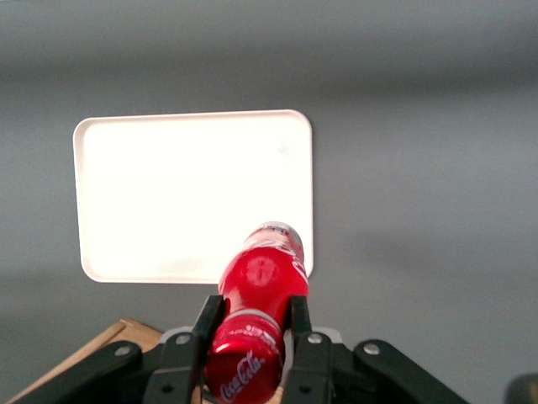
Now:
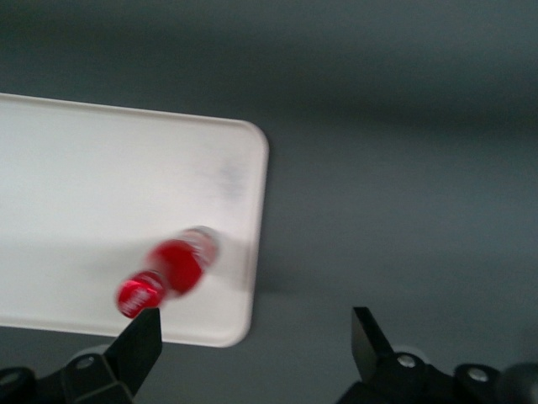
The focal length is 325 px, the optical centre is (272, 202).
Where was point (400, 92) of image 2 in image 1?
[414, 64]
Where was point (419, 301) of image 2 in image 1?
[449, 236]
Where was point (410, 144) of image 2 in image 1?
[427, 107]
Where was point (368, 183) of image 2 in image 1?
[395, 144]
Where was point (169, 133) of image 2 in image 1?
[232, 126]
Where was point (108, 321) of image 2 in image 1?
[205, 274]
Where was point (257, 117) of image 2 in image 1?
[298, 104]
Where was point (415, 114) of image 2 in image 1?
[429, 81]
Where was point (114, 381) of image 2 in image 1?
on the gripper
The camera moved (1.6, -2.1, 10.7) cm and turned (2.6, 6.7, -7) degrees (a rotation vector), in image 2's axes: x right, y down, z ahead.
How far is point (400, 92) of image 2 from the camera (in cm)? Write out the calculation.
Same point in image 1: (414, 64)
Lens distortion: small
With the camera's turn undone = (414, 64) rotated by (-2.6, -6.7, 7) degrees = (383, 102)
Disparity in x = 383 - 400 = -17 px
Pixels from centre = 383 - 272 = 111 px
Depth = (focal length · move right - pixels from centre · move ahead) / disparity = (325 · 1.6 - 111 · 10.7) / (-17) = (520 - 1187.7) / (-17) = -667.7 / (-17) = 39.3 cm
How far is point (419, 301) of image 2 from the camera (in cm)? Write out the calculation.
Same point in image 1: (449, 236)
Lens distortion: small
With the camera's turn undone = (449, 236) rotated by (-2.6, -6.7, 7) degrees = (398, 267)
Disparity in y = 267 - 301 = -34 px
Pixels from centre = 267 - 202 = 65 px
Depth = (focal length · move down - pixels from centre · move ahead) / disparity = (325 · (-2.1) - 65 · 10.7) / (-34) = (-682.5 - 695.5) / (-34) = -1378 / (-34) = 40.5 cm
